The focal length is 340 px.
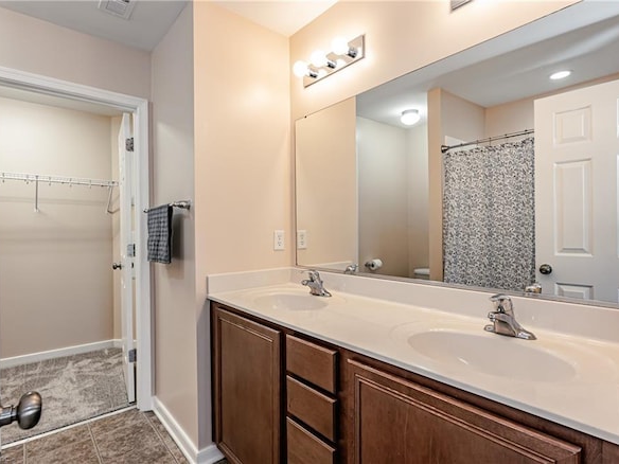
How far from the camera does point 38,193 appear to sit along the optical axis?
10.2ft

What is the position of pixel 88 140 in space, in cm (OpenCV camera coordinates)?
(-218, -90, 336)

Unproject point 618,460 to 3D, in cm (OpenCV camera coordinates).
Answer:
(53, 39, 58)

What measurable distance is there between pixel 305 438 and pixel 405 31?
170 cm

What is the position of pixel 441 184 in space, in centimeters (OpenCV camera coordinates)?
(56, -20, 145)

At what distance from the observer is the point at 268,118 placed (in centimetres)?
204

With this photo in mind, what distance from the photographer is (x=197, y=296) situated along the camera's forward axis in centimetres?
175

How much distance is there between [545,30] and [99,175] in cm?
369

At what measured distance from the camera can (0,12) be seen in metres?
1.79

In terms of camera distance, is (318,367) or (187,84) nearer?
(318,367)

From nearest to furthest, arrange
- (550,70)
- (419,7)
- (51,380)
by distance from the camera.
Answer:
(550,70) → (419,7) → (51,380)

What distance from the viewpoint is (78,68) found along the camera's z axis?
2036mm

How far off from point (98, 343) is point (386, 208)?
3.24m

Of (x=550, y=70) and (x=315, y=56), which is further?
(x=315, y=56)

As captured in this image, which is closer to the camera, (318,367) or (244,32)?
(318,367)

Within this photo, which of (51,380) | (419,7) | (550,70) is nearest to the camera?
(550,70)

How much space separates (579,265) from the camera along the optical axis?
3.50 ft

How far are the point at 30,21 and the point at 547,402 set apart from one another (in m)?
2.78

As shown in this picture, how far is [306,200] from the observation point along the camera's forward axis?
207 cm

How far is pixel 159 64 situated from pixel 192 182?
3.16ft

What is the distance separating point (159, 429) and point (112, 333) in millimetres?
1788

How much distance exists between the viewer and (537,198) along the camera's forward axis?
1152 mm

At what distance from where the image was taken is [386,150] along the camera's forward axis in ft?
5.52
